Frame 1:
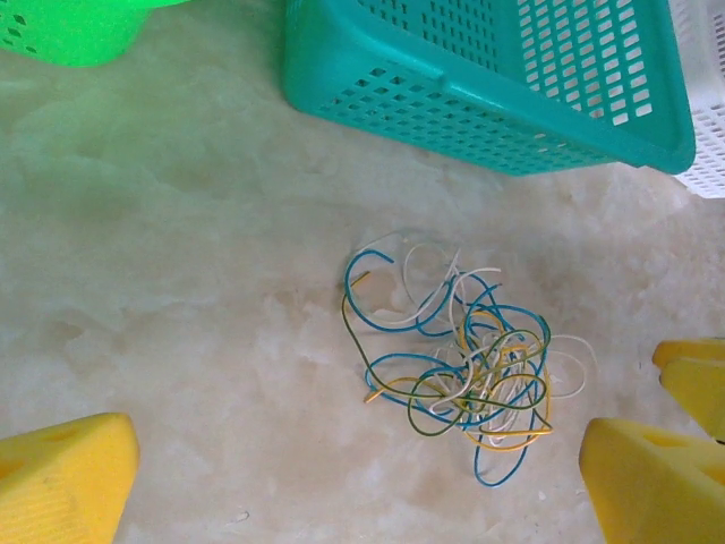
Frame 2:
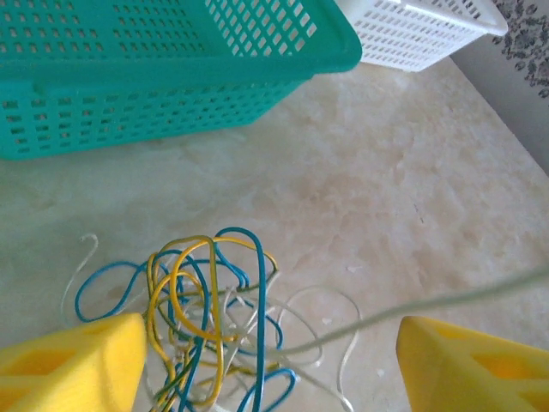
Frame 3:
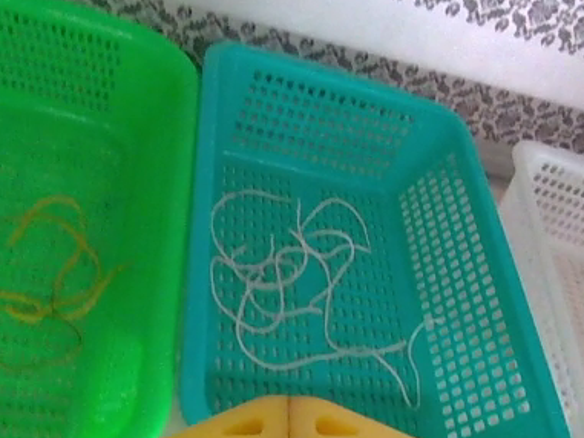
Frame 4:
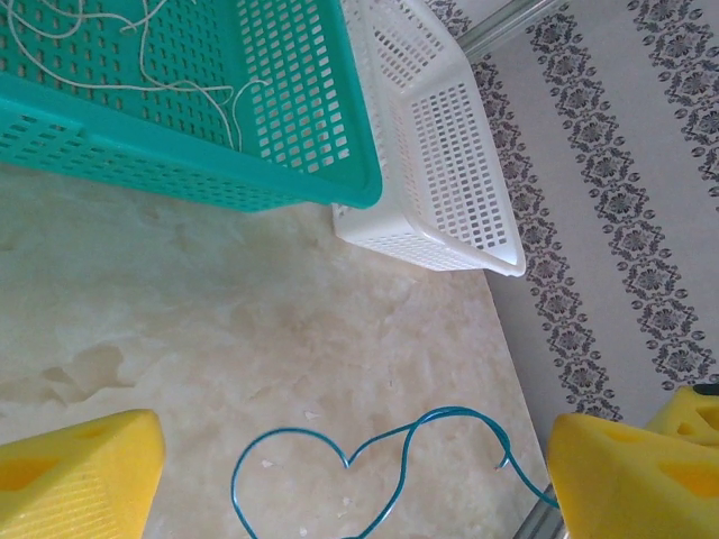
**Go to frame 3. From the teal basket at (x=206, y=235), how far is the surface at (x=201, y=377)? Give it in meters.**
0.095

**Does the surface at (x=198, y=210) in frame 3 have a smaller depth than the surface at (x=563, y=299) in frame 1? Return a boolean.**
false

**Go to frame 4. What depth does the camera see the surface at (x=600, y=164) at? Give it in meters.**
0.668

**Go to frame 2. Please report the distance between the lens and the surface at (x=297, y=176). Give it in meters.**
0.296

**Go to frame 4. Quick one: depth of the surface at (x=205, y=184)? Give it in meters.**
0.270

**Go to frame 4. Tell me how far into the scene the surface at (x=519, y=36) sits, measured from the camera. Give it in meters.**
0.740

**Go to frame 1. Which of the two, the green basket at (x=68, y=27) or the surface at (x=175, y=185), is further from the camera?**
surface at (x=175, y=185)

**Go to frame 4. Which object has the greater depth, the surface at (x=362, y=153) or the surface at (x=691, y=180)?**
surface at (x=691, y=180)

